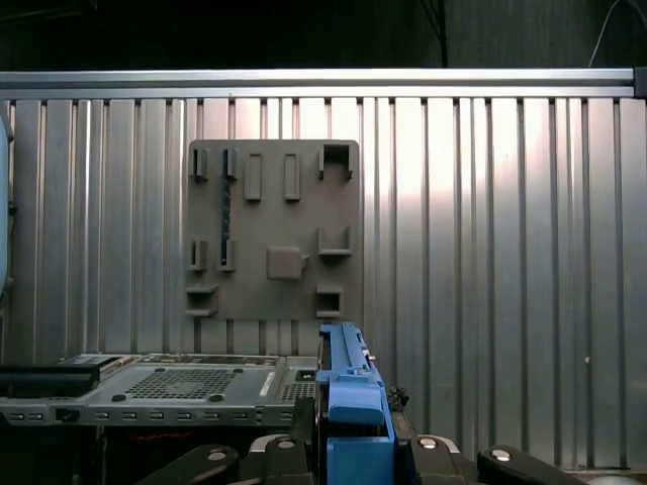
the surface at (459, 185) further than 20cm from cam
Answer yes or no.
Yes.
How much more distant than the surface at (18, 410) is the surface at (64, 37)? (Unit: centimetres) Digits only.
101.9
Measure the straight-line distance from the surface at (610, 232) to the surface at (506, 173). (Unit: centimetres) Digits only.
14.6
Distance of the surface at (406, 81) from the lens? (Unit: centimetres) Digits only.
49.2
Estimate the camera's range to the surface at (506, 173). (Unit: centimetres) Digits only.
48.9
